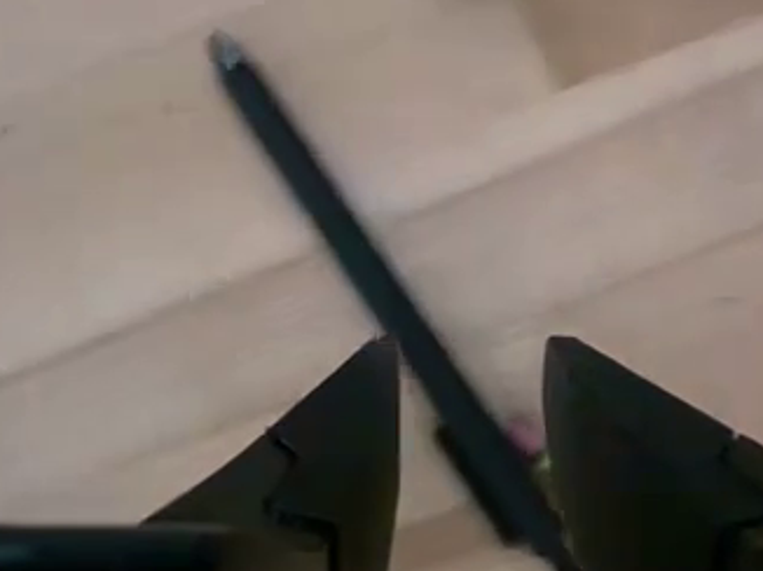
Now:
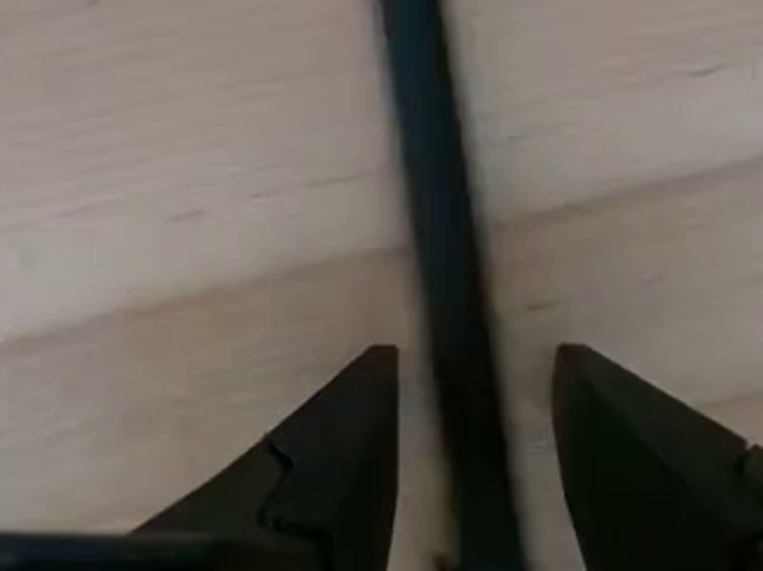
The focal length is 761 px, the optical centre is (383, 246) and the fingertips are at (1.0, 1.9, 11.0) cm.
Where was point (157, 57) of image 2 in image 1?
[165, 153]
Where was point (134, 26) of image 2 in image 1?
[151, 136]
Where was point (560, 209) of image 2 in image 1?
[415, 212]
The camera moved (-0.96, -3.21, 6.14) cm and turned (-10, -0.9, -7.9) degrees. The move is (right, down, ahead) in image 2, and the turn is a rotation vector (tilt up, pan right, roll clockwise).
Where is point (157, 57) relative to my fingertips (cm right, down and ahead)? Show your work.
Match in image 1: (165, 153)
Lens distortion: small
Without the rotation = (165, 153) rotated by (10, 0.9, 7.9) degrees = (194, -15)
Parallax in y = -15 - 57 = -72 px
Pixels from centre = -15 - 246 = -261 px
Depth = (focal length * move down - pixels from centre * move ahead) / parallax = (761 * (-3.21) - (-261) * 6.14) / (-72) = (-2442.81 - (-1602.54)) / (-72) = -840.27 / (-72) = 11.7 cm
Right of the camera = (x - centre x) * depth / focal length = (157 - 383) * 11.7 / 761 = -3.5 cm
Down from the camera = (y - centre y) * depth / focal length = (57 - 246) * 11.7 / 761 = -2.9 cm
Offset = (right, down, depth) - fingertips = (-3.5, -2.9, 11.7) - (1.0, 1.9, 11.0) = (-4.5, -4.8, 0.7) cm
Between the fingers? no
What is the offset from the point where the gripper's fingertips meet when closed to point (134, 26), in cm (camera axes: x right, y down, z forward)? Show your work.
Match in image 1: (151, 136)
Lens distortion: small
Without the rotation = (151, 136) rotated by (10, 0.9, 7.9) degrees = (181, -35)
Parallax in y = -35 - 26 = -61 px
Pixels from centre = -35 - 246 = -281 px
Depth = (focal length * move down - pixels from centre * move ahead) / parallax = (761 * (-3.21) - (-281) * 6.14) / (-61) = (-2442.81 - (-1725.34)) / (-61) = -717.47 / (-61) = 11.8 cm
Right of the camera = (x - centre x) * depth / focal length = (134 - 383) * 11.8 / 761 = -3.9 cm
Down from the camera = (y - centre y) * depth / focal length = (26 - 246) * 11.8 / 761 = -3.4 cm
Offset = (right, down, depth) - fingertips = (-3.9, -3.4, 11.8) - (1.0, 1.9, 11.0) = (-4.9, -5.3, 0.8) cm
Between the fingers? no
